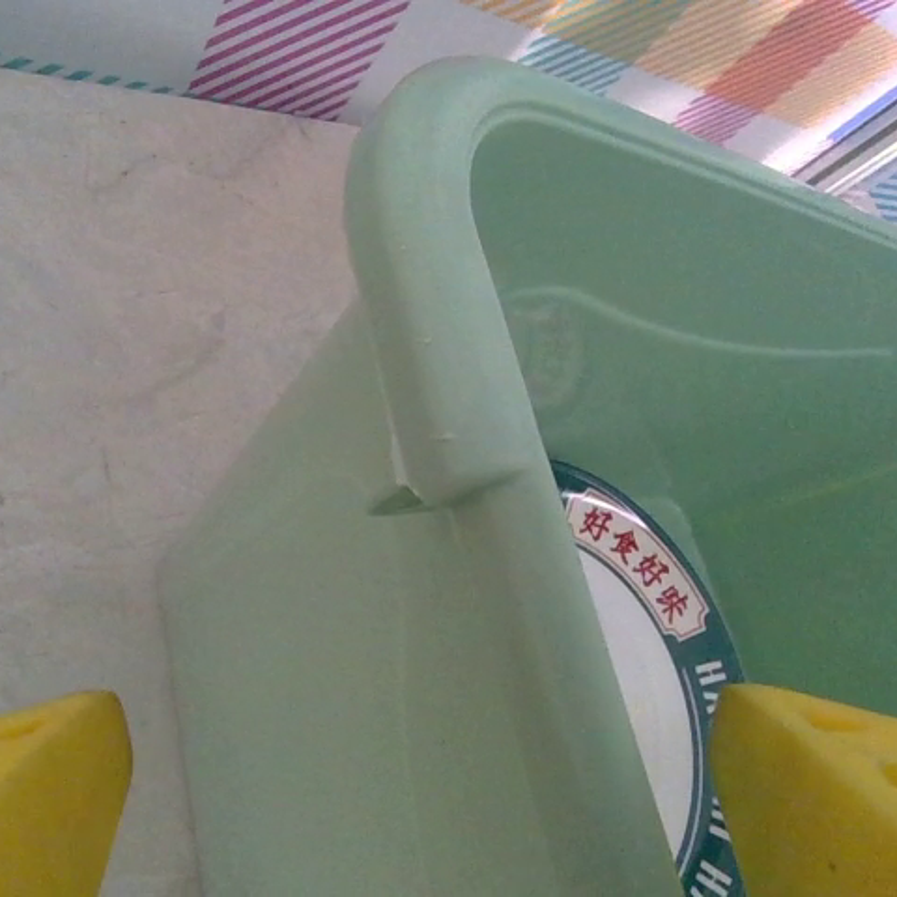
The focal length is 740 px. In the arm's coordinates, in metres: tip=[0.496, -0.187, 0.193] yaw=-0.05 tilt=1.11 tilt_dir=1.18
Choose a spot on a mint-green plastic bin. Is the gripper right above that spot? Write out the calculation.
Mint-green plastic bin: pixel (785, 374)
Going straight down, the gripper lands at: (418, 728)
Error right in the image: about 0.195 m
Error up in the image: about 0.155 m
Image right, in the arm's axes = (cos(yaw), sin(yaw)) = (cos(-0.05), sin(-0.05)) = (0.999, -0.050)
Image up, in the arm's axes = (-sin(yaw), cos(yaw)) = (0.050, 0.999)
Move = error right * image right + error up * image up = 0.195 * (0.999, -0.050) + 0.155 * (0.050, 0.999) = (0.203, 0.145) m
Target = tip + move = (0.496, -0.187) + (0.203, 0.145) = (0.699, -0.042) m
Distance to move = sqrt(0.203^2 + 0.145^2) = 0.249 m
Lined up (within 0.02 m)? 0.249 >= 0.02, so no
